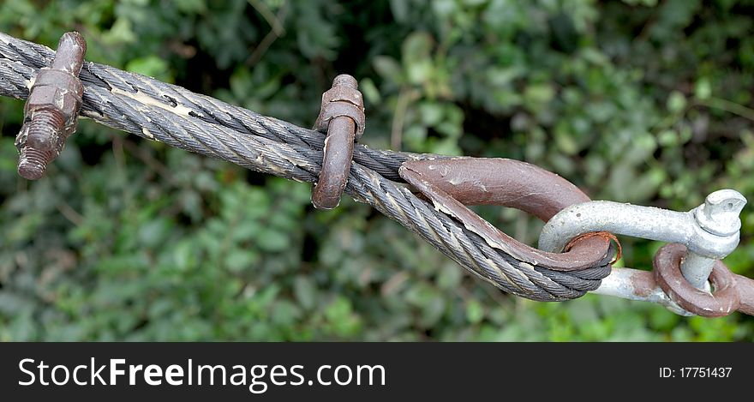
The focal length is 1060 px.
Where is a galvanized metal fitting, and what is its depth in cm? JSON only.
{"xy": [657, 225], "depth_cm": 45.8}
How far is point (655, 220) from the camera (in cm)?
45.7
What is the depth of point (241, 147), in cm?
46.4
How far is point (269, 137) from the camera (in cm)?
47.5
